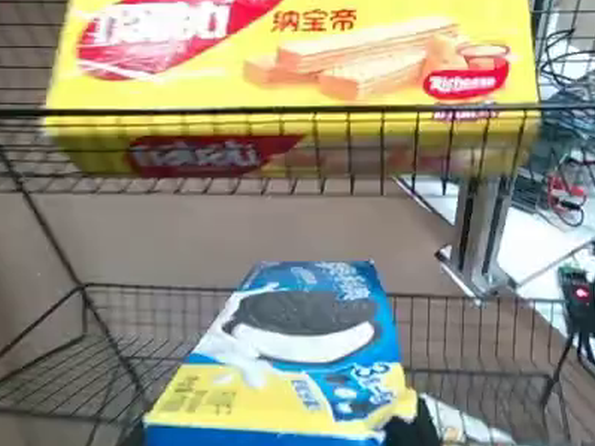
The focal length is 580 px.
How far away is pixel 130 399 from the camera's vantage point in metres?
0.580

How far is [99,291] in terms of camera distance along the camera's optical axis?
2.263 feet

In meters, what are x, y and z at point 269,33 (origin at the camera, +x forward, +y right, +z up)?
(0.244, -0.012, 0.079)

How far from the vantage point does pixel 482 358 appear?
574 mm

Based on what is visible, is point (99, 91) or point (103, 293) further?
point (103, 293)

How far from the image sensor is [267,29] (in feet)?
0.805

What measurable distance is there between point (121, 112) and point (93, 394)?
452 millimetres

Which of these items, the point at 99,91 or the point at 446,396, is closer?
the point at 99,91

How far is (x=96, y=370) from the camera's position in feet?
2.006

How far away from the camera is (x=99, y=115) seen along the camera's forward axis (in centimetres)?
22.2

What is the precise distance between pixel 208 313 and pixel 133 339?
84mm

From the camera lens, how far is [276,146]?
232 millimetres

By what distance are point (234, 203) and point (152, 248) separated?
12.2cm

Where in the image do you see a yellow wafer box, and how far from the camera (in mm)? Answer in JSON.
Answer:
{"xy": [293, 52], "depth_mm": 238}

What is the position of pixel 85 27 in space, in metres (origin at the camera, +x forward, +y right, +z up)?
(0.258, -0.092, 0.085)

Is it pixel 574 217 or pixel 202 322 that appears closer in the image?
pixel 202 322

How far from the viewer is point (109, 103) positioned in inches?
9.46

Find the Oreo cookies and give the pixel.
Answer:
(301, 327)

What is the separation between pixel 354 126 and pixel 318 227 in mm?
514
